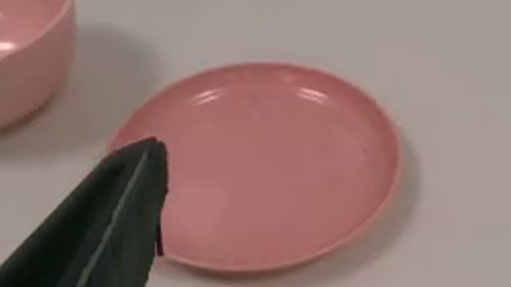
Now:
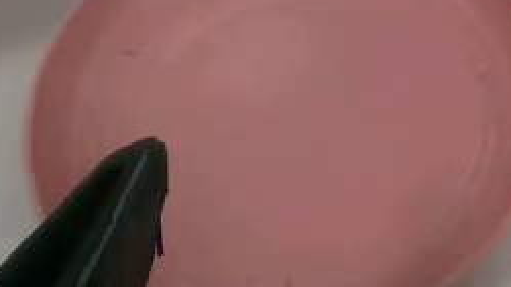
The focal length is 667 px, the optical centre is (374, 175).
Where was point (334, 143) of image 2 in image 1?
[288, 195]
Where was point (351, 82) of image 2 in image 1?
[294, 162]
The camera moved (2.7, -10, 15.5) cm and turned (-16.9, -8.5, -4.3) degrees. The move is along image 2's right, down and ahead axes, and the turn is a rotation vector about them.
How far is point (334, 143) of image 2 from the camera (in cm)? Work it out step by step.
Same point in image 1: (288, 195)
Lens distortion: small
Without the rotation = (288, 195) rotated by (16.9, 8.5, 4.3) degrees = (393, -9)
Parallax in y = -9 - 143 = -152 px
Pixels from centre = -9 - 175 = -184 px
Depth = (focal length * move down - pixels from centre * move ahead) / parallax = (667 * (-10) - (-184) * 15.5) / (-152) = (-6670 - (-2852)) / (-152) = -3818 / (-152) = 25.1 cm
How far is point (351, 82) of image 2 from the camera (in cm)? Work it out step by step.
Same point in image 1: (294, 162)
Lens distortion: small
Without the rotation = (294, 162) rotated by (16.9, 8.5, 4.3) degrees = (401, -44)
Parallax in y = -44 - 82 = -126 px
Pixels from centre = -44 - 175 = -219 px
Depth = (focal length * move down - pixels from centre * move ahead) / parallax = (667 * (-10) - (-219) * 15.5) / (-126) = (-6670 - (-3394.5)) / (-126) = -3275.5 / (-126) = 26.0 cm
